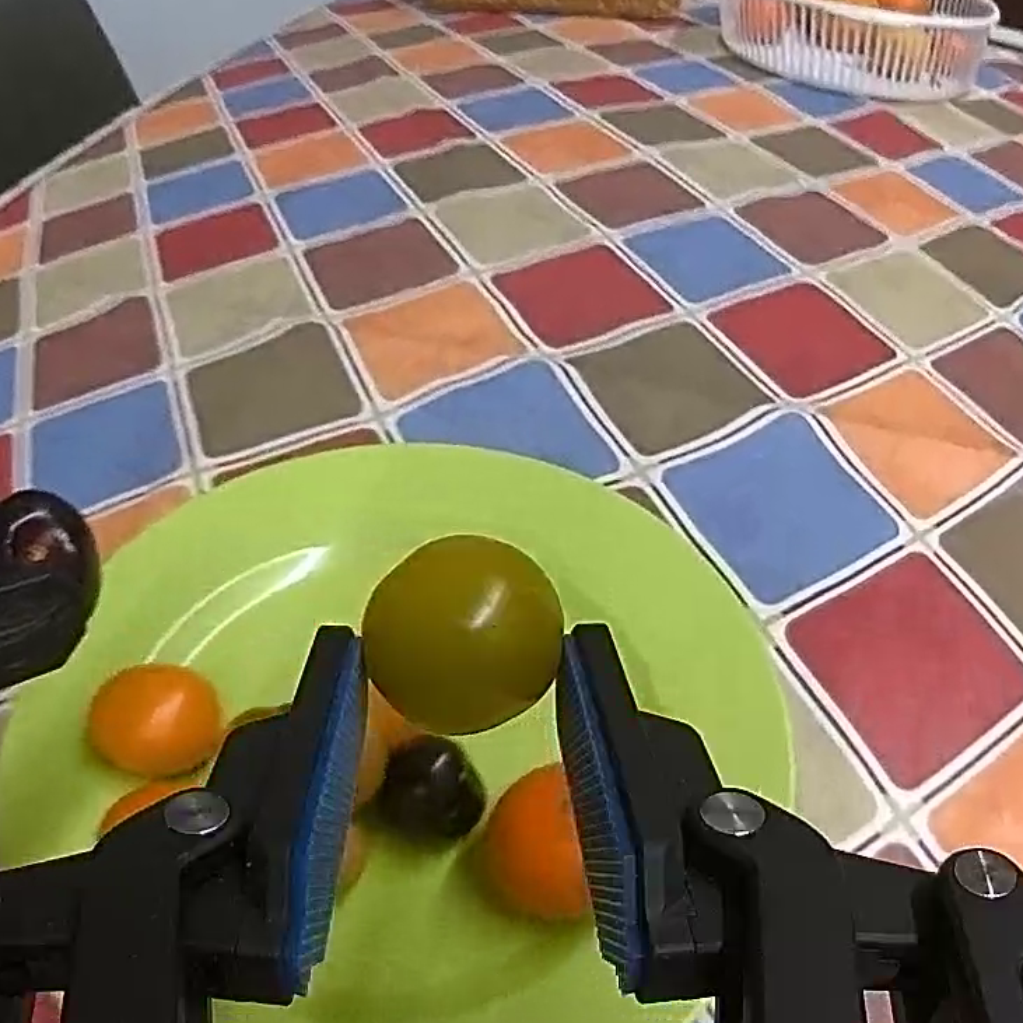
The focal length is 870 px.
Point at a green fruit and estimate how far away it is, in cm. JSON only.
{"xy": [463, 630], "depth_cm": 11.3}
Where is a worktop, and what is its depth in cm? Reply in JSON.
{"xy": [729, 322], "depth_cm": 37.5}
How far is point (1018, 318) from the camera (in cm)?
36.7
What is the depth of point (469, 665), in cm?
11.3
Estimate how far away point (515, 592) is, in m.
0.116
